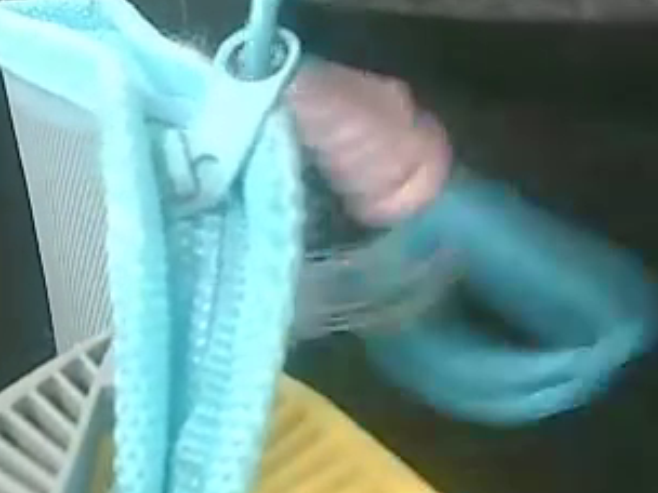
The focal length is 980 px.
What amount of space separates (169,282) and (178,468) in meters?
0.02

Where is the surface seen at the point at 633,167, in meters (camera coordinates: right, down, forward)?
(0.130, -0.034, 0.435)

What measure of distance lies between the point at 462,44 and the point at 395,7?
0.034 ft

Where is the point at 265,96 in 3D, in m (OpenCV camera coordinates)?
(-0.008, -0.018, 0.116)

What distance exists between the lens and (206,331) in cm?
11.0

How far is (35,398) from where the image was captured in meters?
0.11

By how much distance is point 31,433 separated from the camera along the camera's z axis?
10.6 centimetres

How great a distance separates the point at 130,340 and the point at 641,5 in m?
0.06

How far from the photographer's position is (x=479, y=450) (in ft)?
1.13

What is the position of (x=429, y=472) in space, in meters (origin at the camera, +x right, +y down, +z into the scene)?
(0.033, 0.074, 0.339)

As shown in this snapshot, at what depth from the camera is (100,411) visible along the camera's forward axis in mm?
113

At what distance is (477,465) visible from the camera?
34.0 centimetres

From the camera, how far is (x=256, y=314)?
108mm

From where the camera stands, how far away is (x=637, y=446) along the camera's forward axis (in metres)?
0.34

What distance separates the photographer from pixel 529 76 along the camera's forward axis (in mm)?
111
